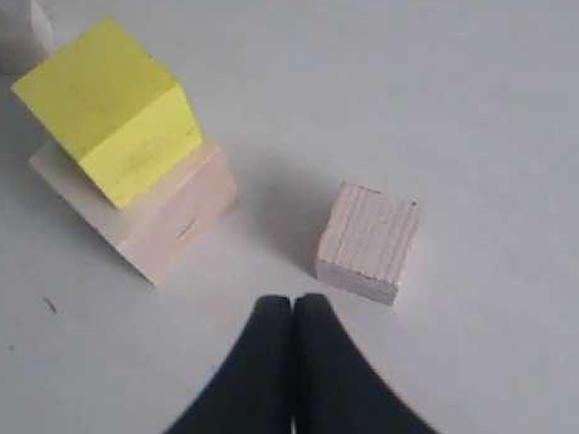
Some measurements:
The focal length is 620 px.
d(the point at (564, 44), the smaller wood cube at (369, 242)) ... 229 millimetres.
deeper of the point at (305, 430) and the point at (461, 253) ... The point at (461, 253).
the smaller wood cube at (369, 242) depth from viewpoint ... 348 millimetres.
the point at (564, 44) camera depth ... 445 millimetres.
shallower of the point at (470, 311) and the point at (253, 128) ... The point at (470, 311).
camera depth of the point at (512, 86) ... 436 millimetres.
